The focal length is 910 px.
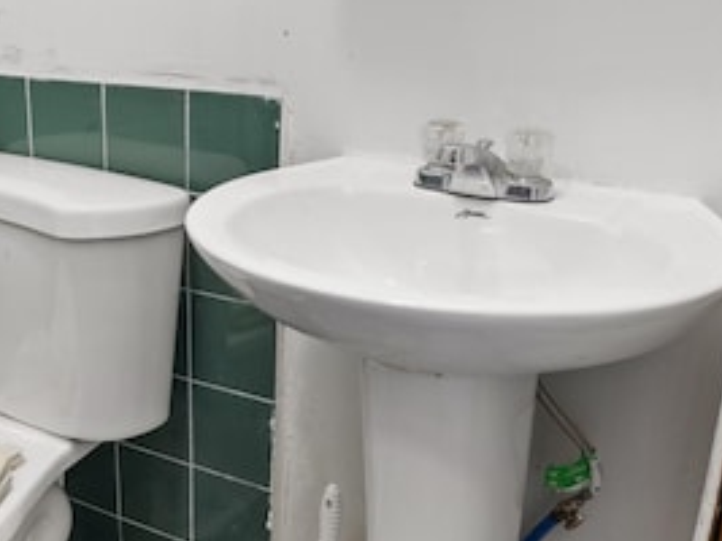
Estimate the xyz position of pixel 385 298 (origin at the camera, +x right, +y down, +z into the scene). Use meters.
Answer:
(0.02, 0.02, 0.76)

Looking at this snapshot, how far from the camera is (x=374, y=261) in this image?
43.4 inches

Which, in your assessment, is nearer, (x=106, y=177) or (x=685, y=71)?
(x=685, y=71)

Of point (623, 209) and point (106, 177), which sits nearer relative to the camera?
point (623, 209)

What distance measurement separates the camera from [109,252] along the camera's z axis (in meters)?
1.22

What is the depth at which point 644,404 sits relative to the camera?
1.16 m

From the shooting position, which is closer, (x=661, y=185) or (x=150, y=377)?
(x=661, y=185)

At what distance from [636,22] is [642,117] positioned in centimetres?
10

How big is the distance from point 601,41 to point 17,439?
96 centimetres

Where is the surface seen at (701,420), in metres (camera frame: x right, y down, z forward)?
(0.39, 0.17, 1.14)

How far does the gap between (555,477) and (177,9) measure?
2.58 ft

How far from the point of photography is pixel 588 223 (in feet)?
3.37

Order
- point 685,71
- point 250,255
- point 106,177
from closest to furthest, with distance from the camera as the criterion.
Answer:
point 250,255
point 685,71
point 106,177

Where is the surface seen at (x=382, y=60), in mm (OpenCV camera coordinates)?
(23, -265, 1161)

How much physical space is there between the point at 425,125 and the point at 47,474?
0.72 metres

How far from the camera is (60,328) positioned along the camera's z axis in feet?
4.12

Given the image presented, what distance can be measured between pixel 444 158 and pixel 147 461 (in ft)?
2.47

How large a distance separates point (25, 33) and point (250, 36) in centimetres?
40

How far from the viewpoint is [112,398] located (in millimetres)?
1300

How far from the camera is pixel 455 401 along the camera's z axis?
3.22ft

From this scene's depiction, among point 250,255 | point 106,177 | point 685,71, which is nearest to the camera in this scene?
point 250,255

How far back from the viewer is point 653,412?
1162 mm

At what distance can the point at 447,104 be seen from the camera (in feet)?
3.77
